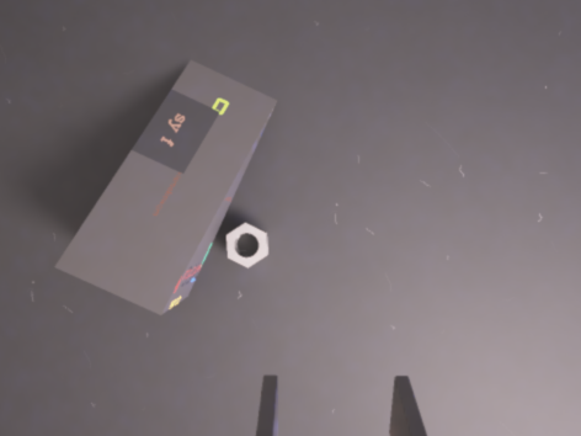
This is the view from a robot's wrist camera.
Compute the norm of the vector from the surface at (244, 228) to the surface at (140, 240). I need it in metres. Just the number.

0.066

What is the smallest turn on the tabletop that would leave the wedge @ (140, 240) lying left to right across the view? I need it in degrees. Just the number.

65

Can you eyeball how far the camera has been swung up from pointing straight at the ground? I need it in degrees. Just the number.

2

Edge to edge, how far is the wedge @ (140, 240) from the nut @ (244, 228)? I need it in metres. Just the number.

0.008

